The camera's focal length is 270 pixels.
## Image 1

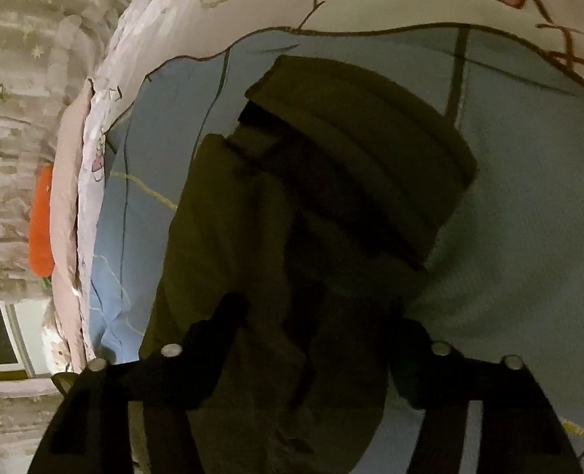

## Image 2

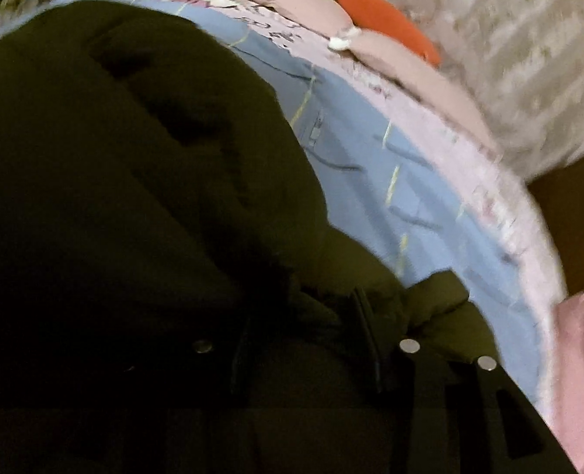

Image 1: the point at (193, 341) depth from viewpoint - 8.3 cm
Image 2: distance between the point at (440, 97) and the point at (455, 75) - 37.5 cm
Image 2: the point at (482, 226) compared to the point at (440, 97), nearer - the point at (482, 226)
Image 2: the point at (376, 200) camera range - 28.5 cm
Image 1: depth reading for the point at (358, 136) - 8.1 cm
